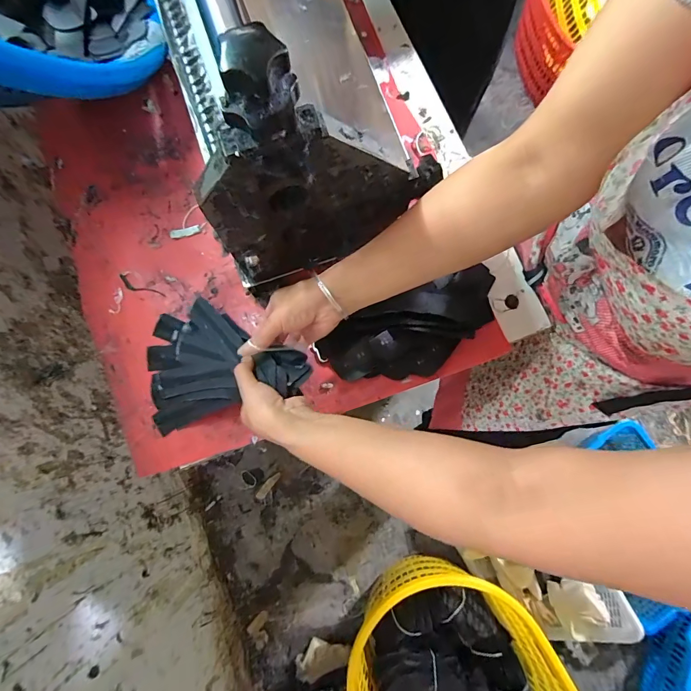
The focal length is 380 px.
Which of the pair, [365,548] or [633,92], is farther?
[365,548]

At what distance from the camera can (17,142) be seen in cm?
81.0

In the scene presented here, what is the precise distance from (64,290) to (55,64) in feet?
1.730

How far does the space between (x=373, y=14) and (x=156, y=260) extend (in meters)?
0.537

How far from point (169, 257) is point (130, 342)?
0.129m

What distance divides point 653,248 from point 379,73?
0.527 metres

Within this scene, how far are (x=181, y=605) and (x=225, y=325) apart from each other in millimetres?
753

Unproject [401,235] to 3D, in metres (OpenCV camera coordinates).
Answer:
(0.052, -0.102, 0.348)

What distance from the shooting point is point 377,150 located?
1.027ft

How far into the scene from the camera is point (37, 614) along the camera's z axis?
50.5 centimetres

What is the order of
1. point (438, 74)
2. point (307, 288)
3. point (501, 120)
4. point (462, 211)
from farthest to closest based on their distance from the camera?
1. point (501, 120)
2. point (438, 74)
3. point (307, 288)
4. point (462, 211)

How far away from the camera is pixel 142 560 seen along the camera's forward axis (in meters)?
0.767

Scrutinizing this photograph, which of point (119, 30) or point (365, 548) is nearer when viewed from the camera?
point (119, 30)

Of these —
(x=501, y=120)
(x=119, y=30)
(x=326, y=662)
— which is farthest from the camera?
(x=501, y=120)

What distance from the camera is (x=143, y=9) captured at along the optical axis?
22.24 inches

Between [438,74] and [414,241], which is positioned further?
[438,74]

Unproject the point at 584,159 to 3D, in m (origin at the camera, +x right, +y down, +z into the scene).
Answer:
(0.167, -0.130, 0.263)

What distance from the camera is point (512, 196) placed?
311 millimetres

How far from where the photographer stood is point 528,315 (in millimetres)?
530

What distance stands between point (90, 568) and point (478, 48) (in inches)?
45.33

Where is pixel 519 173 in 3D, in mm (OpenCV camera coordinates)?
(141, -139, 305)

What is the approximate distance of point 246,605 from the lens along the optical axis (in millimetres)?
1098

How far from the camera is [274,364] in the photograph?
0.416 m
